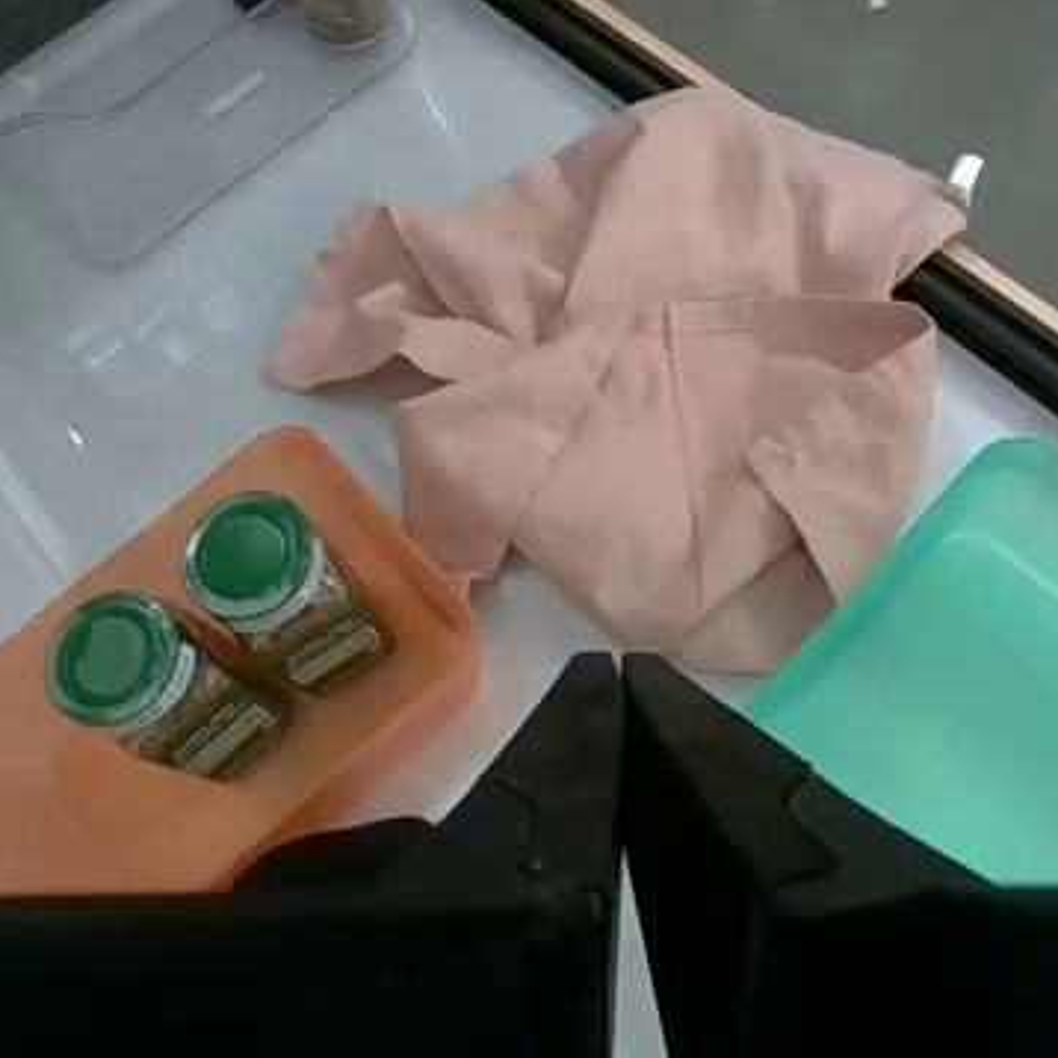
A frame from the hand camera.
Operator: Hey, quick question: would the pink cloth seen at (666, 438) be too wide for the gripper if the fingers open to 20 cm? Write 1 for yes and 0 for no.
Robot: 1
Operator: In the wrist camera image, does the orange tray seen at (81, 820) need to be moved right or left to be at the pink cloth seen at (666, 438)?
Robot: Right.
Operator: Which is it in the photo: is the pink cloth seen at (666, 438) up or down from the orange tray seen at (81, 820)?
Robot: Up.
